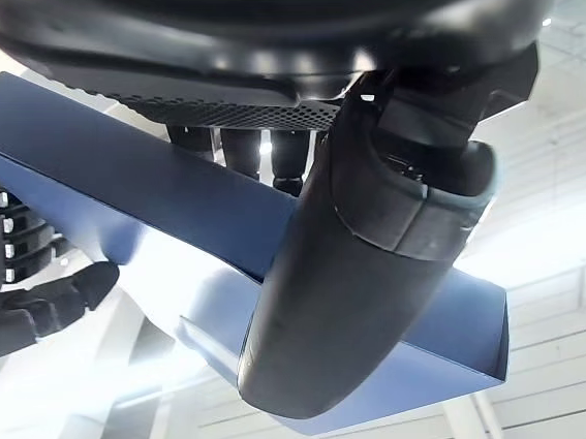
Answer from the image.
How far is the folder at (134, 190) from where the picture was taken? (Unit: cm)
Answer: It's 10.7 centimeters away.
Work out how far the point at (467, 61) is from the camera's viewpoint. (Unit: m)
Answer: The point at (467, 61) sits about 0.048 meters away.
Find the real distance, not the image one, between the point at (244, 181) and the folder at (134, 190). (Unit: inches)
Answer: Close to 1.5 inches.
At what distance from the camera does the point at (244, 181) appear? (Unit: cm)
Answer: 11.4 centimeters.
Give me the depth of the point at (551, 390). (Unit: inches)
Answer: I'd say 64.3 inches.
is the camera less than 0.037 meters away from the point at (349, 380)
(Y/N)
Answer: N
